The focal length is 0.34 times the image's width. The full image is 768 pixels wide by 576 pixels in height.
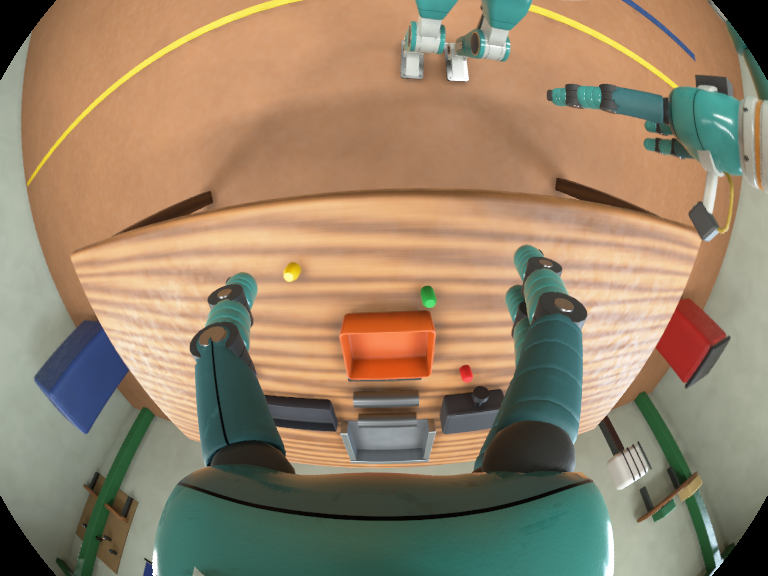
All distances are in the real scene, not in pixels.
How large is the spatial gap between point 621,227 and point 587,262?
0.379ft

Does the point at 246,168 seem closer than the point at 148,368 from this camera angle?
No

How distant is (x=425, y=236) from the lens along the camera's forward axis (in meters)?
0.401

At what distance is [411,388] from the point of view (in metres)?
0.590

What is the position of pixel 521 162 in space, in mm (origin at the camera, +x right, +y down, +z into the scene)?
(676, -617, 1070)

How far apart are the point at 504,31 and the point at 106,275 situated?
4.193 ft

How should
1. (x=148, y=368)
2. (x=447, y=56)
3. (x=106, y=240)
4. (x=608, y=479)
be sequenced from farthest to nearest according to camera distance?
(x=608, y=479) > (x=447, y=56) > (x=148, y=368) > (x=106, y=240)

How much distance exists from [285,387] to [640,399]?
462.3 cm

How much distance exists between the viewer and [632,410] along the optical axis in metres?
2.330

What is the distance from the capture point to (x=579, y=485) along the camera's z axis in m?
0.024

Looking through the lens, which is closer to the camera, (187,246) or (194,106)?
(187,246)

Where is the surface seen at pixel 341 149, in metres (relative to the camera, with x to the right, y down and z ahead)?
(-0.192, -0.626, 1.066)

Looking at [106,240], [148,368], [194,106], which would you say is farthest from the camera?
[194,106]

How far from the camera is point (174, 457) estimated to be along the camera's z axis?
7.019 feet

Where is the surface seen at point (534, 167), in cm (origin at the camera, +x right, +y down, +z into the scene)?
(75.7, -60.6, 107.6)

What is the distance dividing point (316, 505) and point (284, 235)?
41.9cm

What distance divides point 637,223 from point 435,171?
905 mm

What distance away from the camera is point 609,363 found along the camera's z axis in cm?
58.9

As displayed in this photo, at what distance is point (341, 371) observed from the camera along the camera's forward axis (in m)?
0.559

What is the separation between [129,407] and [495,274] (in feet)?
17.288

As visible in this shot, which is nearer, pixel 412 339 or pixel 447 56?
pixel 412 339

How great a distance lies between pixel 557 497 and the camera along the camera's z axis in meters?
0.022

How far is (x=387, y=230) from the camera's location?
15.61 inches
